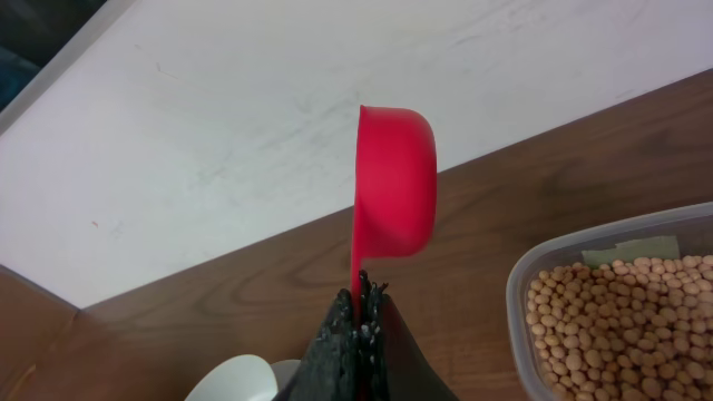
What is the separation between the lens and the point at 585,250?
22.6 centimetres

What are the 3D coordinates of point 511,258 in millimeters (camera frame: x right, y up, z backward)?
(145, -55, -328)

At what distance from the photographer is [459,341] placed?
299 millimetres

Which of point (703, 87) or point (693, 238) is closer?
point (693, 238)

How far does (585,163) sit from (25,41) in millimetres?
776

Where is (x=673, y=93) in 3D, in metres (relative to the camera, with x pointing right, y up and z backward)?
(0.323, 0.106, -0.360)

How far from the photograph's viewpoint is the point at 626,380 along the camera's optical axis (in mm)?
174

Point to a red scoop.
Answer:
(394,182)

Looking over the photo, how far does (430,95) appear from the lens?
0.41 meters

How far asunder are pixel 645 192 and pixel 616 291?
146mm

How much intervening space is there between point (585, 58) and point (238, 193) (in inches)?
18.44

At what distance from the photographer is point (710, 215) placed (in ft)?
0.65

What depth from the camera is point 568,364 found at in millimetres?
190

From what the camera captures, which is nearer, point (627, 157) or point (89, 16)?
point (627, 157)

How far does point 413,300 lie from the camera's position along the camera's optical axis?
0.35 meters

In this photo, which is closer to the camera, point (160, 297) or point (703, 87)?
point (703, 87)

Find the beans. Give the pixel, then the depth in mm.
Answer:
(617, 318), 198 mm

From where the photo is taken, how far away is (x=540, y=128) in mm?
421

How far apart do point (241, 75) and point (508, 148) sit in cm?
33.1
